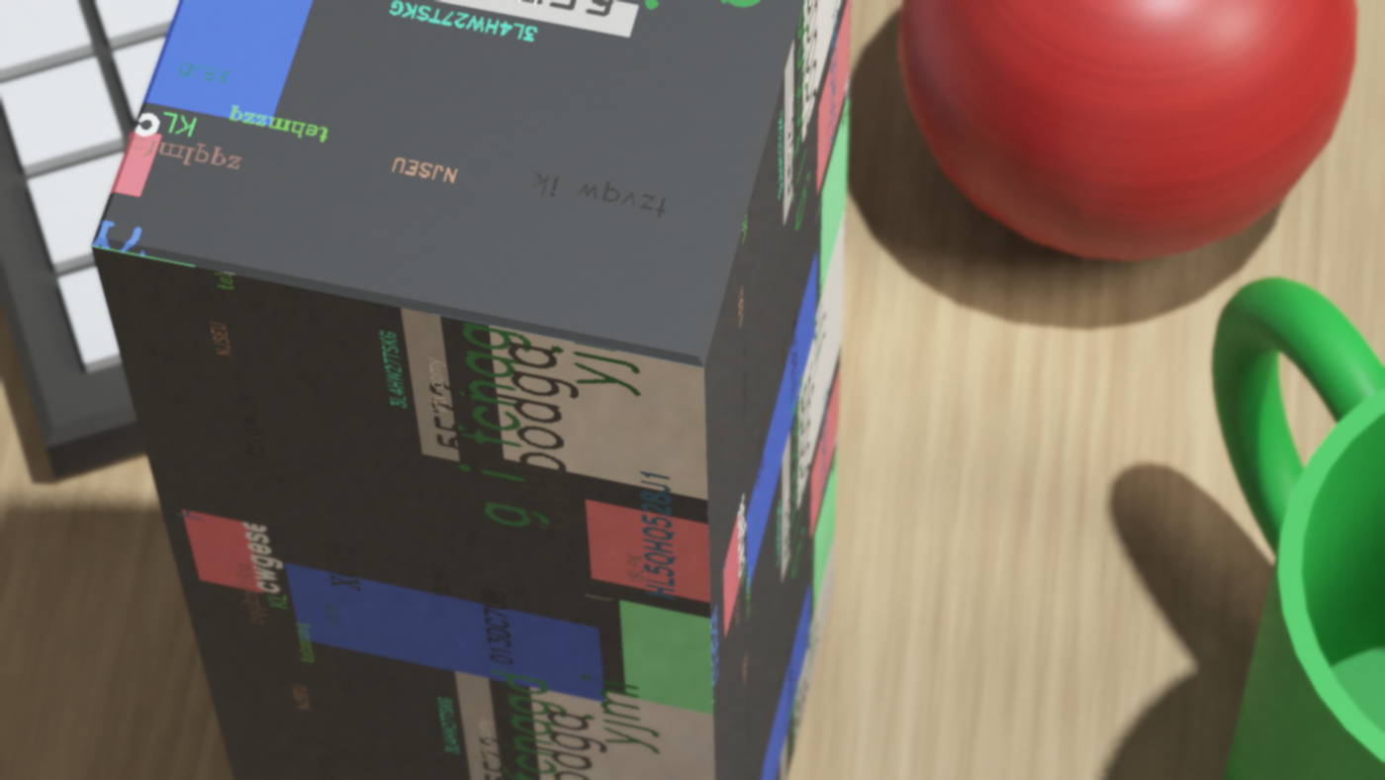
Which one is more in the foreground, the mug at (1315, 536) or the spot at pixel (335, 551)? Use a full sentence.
Of the mug at (1315, 536) and the spot at pixel (335, 551), nearest the camera position is the spot at pixel (335, 551).

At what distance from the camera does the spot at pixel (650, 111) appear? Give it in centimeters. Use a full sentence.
The image puts the spot at pixel (650, 111) at a depth of 45.1 centimeters.

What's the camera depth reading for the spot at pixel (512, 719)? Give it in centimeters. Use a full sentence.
From the viewpoint of this photo, the spot at pixel (512, 719) is 52.5 centimeters away.

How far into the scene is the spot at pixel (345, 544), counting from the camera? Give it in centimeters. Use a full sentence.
The range from the camera to the spot at pixel (345, 544) is 49.3 centimeters.

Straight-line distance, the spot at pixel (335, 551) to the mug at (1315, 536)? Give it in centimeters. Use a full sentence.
The spot at pixel (335, 551) and the mug at (1315, 536) are 14.9 centimeters apart.

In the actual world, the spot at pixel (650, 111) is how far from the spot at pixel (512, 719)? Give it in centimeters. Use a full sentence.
As the crow flies, the spot at pixel (650, 111) to the spot at pixel (512, 719) is 10.4 centimeters.

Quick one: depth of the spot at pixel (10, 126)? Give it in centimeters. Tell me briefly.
The depth of the spot at pixel (10, 126) is 67.1 centimeters.

